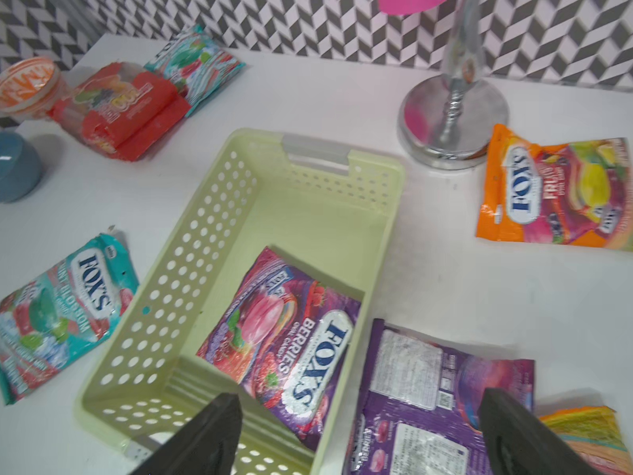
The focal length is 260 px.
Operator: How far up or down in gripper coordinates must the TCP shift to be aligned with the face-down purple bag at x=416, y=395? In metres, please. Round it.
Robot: Down: 0.14 m.
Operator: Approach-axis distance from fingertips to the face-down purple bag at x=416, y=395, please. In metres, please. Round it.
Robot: 0.10 m.
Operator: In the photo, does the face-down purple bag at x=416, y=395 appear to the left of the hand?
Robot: No.
